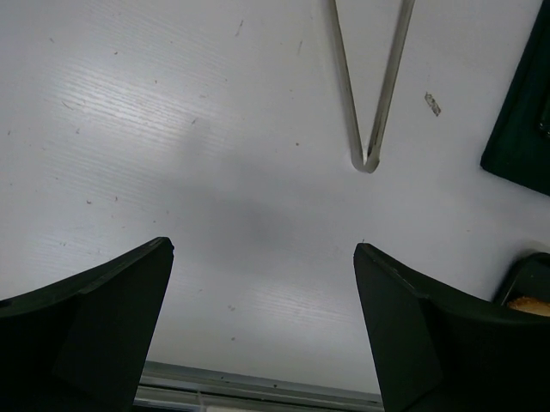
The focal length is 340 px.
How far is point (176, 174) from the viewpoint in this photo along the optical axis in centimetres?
34.7

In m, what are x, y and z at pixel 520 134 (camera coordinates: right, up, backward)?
(0.310, 0.095, -0.422)

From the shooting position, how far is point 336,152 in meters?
0.382

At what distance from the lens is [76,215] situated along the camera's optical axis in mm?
333

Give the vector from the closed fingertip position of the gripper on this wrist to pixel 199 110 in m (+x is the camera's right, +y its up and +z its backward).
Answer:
(-0.070, 0.116, -0.190)

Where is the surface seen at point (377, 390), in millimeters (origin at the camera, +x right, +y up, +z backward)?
(143, -253, -467)

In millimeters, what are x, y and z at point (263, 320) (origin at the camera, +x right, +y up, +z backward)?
(-14, -133, -403)

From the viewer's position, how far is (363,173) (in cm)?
39.4

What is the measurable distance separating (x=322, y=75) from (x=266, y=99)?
6.7 cm

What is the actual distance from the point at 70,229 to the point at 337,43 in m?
0.336

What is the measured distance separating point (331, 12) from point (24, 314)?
38.0cm

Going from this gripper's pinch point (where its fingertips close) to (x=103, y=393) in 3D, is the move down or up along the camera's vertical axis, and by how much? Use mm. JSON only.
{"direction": "down", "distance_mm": 34}

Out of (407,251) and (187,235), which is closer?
(187,235)

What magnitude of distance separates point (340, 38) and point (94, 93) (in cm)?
25.4

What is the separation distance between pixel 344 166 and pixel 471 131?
0.175m

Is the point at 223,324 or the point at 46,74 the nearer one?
the point at 46,74

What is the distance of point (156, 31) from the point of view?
1.038 ft

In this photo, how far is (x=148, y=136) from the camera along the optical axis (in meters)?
0.333

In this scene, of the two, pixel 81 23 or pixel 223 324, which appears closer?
pixel 81 23

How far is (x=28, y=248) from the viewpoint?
32.9 cm

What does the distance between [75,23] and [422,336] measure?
36.6cm

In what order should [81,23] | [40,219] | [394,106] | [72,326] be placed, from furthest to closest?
[394,106] → [40,219] → [81,23] → [72,326]

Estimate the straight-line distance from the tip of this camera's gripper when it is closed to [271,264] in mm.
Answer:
246

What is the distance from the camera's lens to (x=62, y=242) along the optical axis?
1.100ft

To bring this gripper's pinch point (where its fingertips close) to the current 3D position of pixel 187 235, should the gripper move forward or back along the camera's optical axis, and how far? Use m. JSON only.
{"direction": "forward", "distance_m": 0.213}

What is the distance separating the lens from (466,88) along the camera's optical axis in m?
0.403

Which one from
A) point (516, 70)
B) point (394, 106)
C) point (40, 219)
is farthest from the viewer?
point (516, 70)
